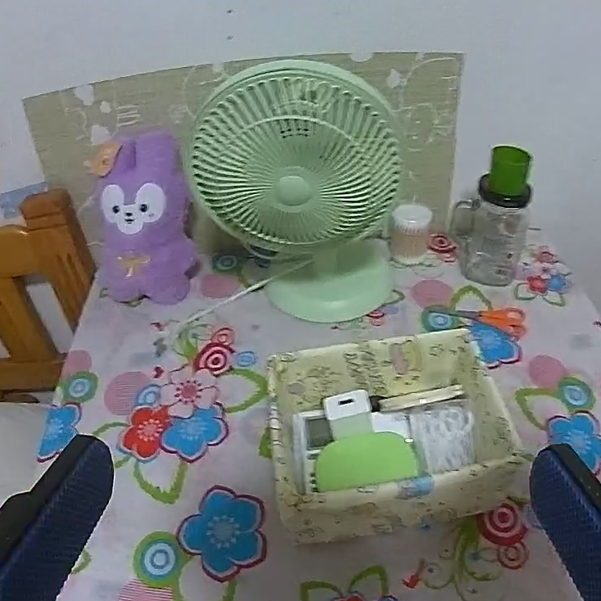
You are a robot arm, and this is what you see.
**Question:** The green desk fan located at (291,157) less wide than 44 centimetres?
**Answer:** Yes.

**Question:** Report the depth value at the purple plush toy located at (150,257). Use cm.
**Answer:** 63 centimetres.

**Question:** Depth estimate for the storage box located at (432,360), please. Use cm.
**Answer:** 49 centimetres.

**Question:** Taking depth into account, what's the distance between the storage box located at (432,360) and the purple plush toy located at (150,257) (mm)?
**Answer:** 377 millimetres.

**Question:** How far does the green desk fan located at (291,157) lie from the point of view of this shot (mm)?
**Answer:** 441 millimetres.

